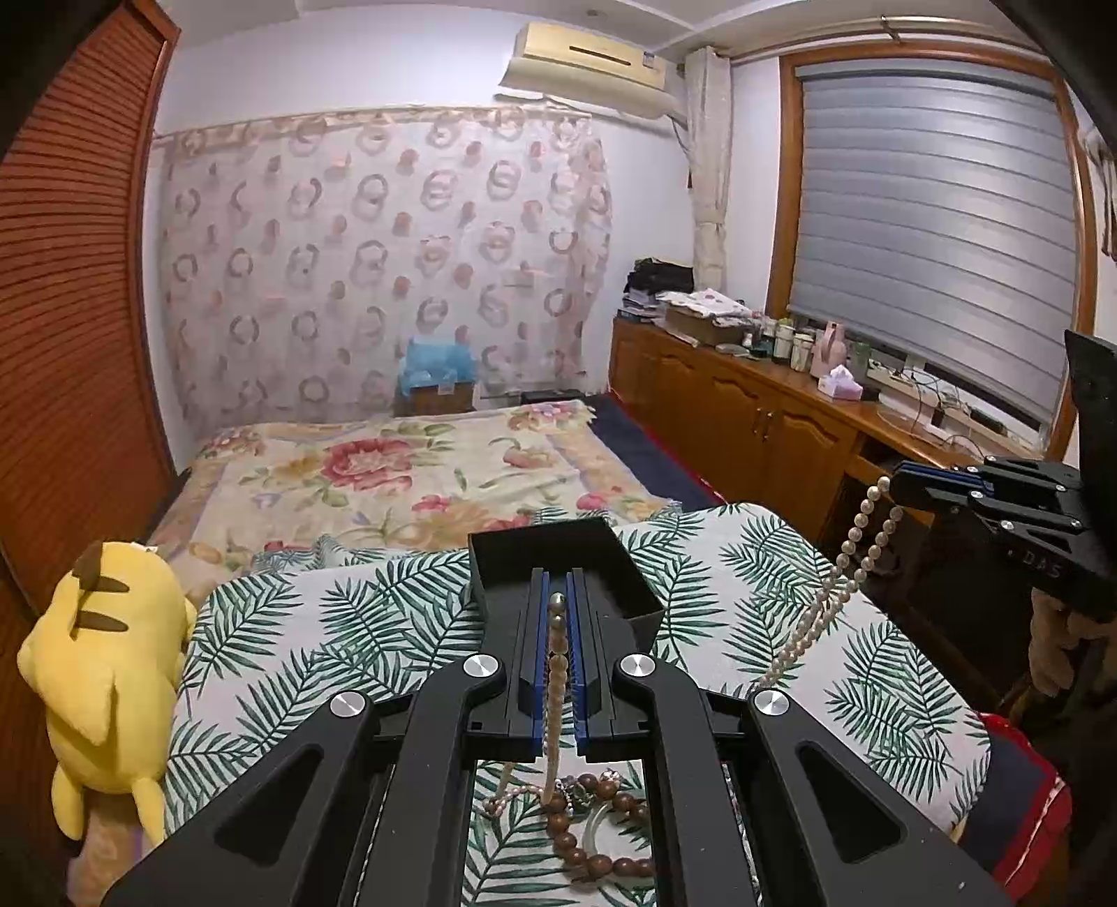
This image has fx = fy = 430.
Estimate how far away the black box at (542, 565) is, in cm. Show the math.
True size: about 16.2 cm
Endpoints: (469, 548), (653, 592)
Apparent size = sqrt((653 - 469)^2 + (592 - 548)^2) = 189 px
Depth = focal length * true size / apparent size = 430 * 16.2 / 189 = 36.9 cm
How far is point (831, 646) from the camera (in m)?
0.33
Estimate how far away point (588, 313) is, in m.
2.20
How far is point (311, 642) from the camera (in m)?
0.30
